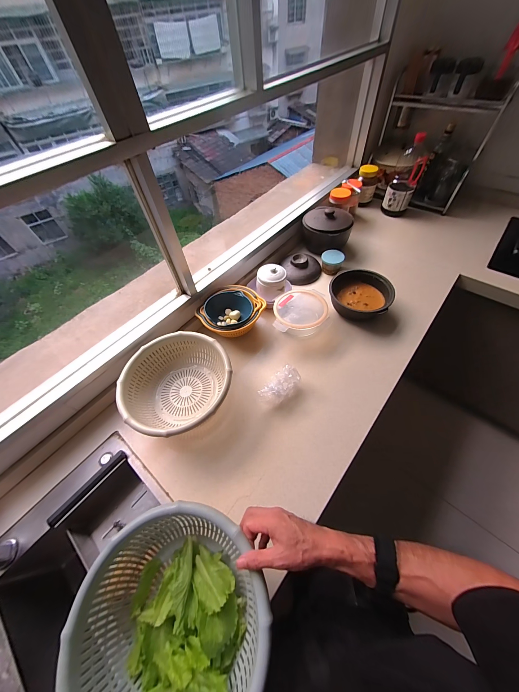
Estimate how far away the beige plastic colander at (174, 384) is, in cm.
64.0
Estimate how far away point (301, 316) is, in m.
0.744
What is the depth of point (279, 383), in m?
0.612
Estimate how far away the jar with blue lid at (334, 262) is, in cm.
93.9
